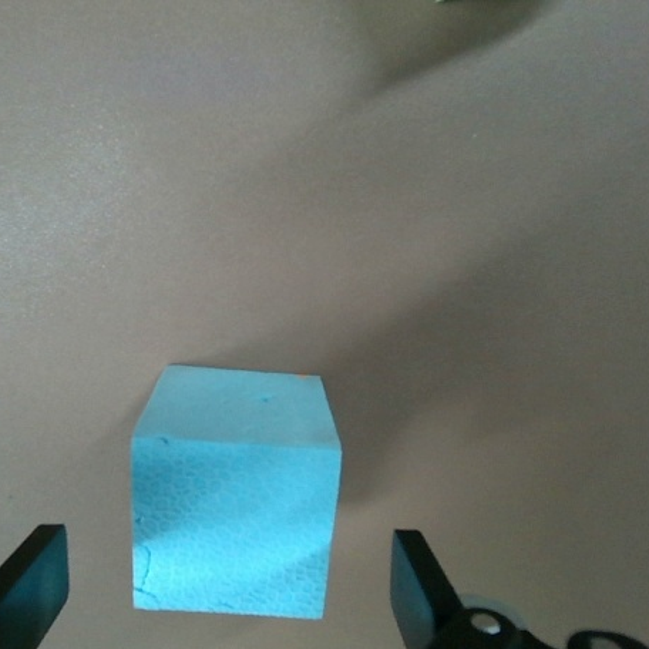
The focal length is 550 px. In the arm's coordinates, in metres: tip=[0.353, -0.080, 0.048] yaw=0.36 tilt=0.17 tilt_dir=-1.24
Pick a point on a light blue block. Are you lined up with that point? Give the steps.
Light blue block: at (236, 491)
Where the gripper would land: (230, 556)
Offset right in the picture ≈ 0.003 m
Offset up in the picture ≈ 0.023 m
Picture right, in the arm's axes = (cos(yaw), sin(yaw)) = (cos(0.36), sin(0.36)) = (0.936, 0.352)
Picture up, in the arm's axes = (-sin(yaw), cos(yaw)) = (-0.352, 0.936)
Move = offset right * picture right + offset up * picture up = 0.003 * (0.936, 0.352) + 0.023 * (-0.352, 0.936) = (-0.005, 0.023) m
New position = tip + move = (0.353, -0.080) + (-0.005, 0.023) = (0.348, -0.057) m
Length of the move = sqrt((-0.005)^2 + 0.023^2) = 0.024 m
Lined up (within 0.02 m)? 0.024 >= 0.02, so no
